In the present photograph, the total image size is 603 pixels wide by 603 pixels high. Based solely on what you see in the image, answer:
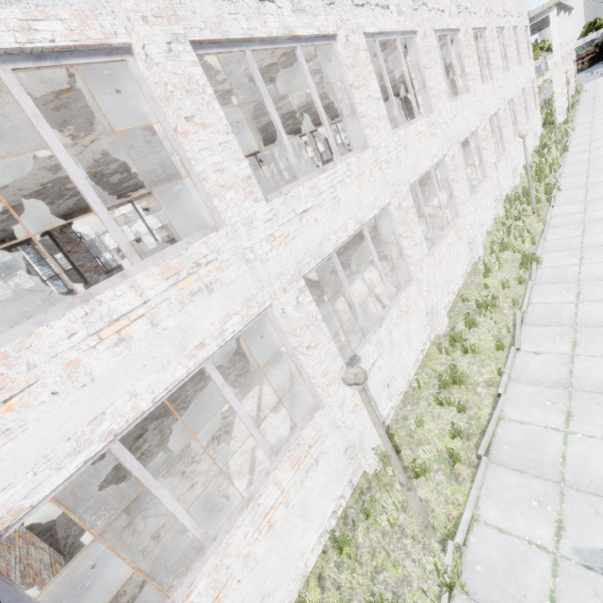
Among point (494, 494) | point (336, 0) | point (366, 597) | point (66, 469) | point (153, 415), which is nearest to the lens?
point (66, 469)

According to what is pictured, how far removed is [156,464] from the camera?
7.18 meters

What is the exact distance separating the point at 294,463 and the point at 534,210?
539 inches

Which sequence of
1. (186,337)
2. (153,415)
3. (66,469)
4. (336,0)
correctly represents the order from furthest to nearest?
(153,415) → (336,0) → (186,337) → (66,469)

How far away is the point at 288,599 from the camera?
466 cm

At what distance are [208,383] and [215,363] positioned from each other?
1202mm

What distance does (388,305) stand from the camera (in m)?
7.31

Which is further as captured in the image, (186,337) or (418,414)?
(418,414)

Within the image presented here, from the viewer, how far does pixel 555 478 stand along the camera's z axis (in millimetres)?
4668

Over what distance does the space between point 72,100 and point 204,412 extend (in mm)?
7144

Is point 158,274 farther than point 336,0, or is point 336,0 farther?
point 336,0

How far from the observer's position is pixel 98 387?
3057 mm

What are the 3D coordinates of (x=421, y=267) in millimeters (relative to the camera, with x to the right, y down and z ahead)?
(3131, -896, 7859)

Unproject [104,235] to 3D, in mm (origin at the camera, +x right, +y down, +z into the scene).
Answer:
(-18792, -6324, 28703)

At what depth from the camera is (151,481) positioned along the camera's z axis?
11.4 ft

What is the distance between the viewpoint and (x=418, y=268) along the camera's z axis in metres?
7.94

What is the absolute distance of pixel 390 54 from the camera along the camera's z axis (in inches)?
452

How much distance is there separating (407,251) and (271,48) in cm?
519

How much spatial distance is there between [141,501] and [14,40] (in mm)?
7543

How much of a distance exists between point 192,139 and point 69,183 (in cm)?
658

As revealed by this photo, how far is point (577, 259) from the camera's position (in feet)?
29.4

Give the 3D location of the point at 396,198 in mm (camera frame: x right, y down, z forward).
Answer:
(2274, -2478, 7242)

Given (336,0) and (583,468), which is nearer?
(583,468)
